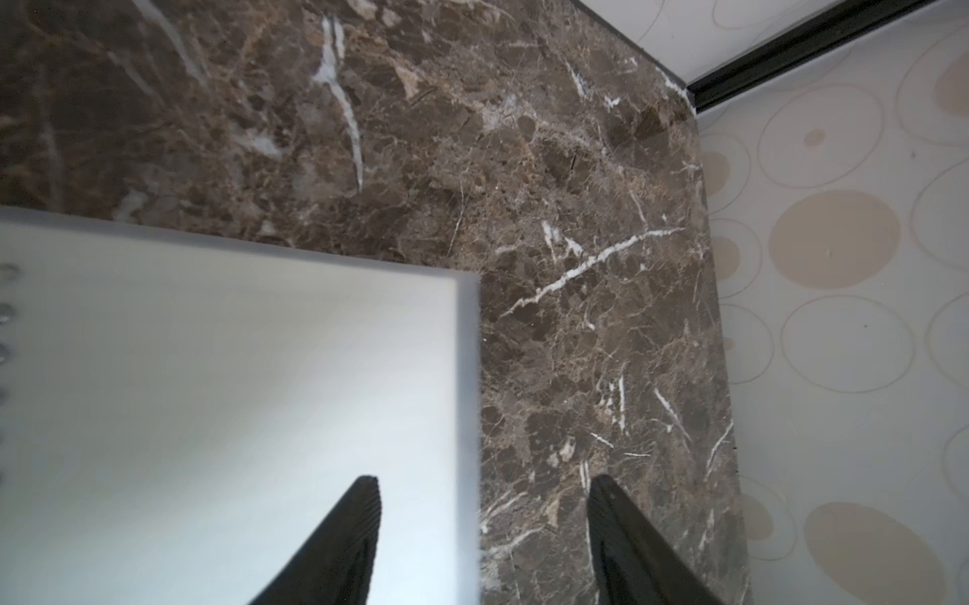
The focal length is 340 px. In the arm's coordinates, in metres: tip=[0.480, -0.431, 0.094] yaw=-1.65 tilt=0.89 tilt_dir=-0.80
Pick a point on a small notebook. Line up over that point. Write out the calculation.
Small notebook: pixel (235, 393)
Spot straight below the gripper: (381, 446)
Gap right in the picture ≈ -0.053 m
Gap up in the picture ≈ 0.025 m
Picture right, in the arm's axes = (cos(yaw), sin(yaw)) = (cos(-1.65), sin(-1.65)) = (-0.079, -0.997)
Picture up, in the arm's axes = (-sin(yaw), cos(yaw)) = (0.997, -0.079)
Move = gap right × picture right + gap up × picture up = -0.053 × (-0.079, -0.997) + 0.025 × (0.997, -0.079) = (0.029, 0.051) m
Target = tip + move = (0.480, -0.431) + (0.029, 0.051) = (0.509, -0.380) m
Length of the move = √(0.029² + 0.051²) = 0.059 m
Lined up before the move (within 0.02 m)? 0.059 ≥ 0.02, so no
